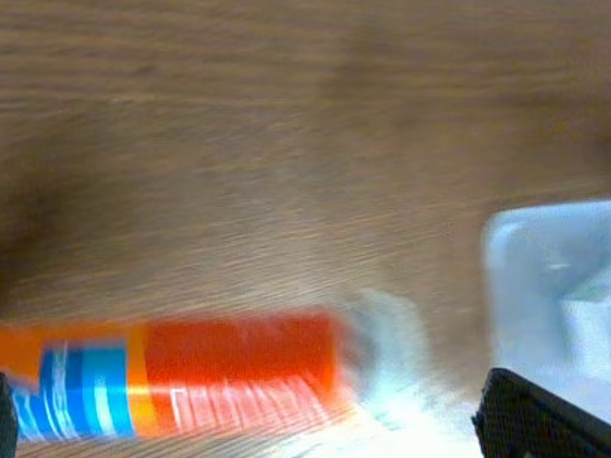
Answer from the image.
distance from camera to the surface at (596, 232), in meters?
Approximately 0.338 meters
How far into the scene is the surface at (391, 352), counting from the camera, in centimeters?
Approximately 23.6 centimeters
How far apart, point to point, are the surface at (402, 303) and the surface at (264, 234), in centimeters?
Approximately 8.2 centimeters
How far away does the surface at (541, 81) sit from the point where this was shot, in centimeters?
Approximately 31.1 centimeters
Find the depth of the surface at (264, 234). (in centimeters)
Approximately 20.0 centimeters
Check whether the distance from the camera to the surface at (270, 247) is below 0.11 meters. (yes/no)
No
